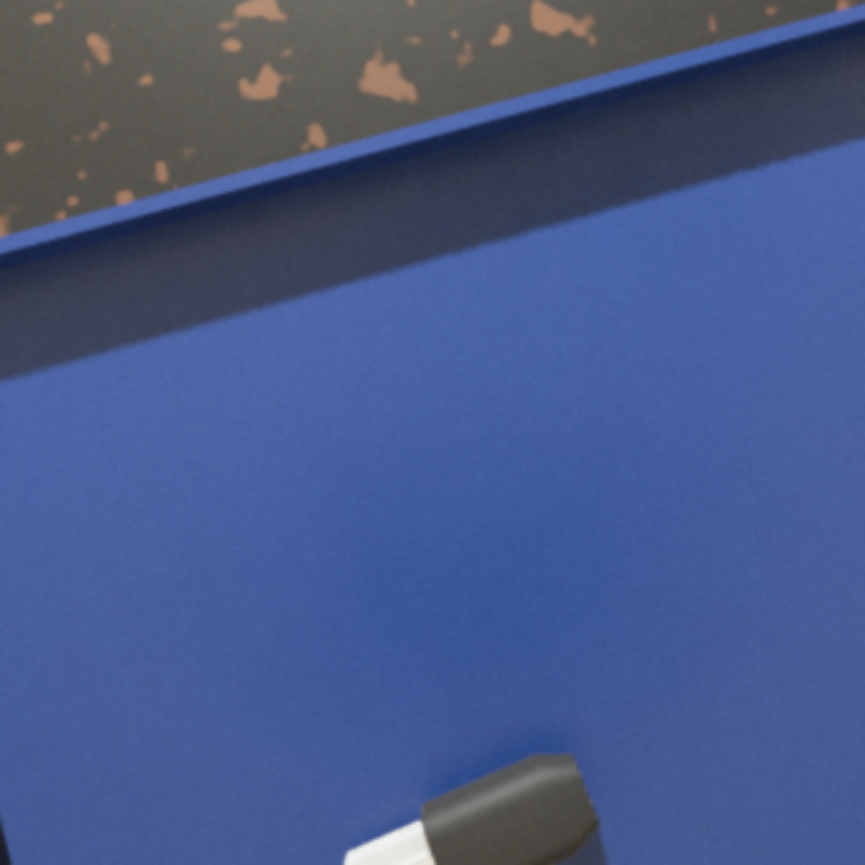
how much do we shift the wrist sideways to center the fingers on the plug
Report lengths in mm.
16 millimetres left
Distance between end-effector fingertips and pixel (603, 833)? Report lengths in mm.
127 millimetres
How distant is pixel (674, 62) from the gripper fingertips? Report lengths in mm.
147 millimetres
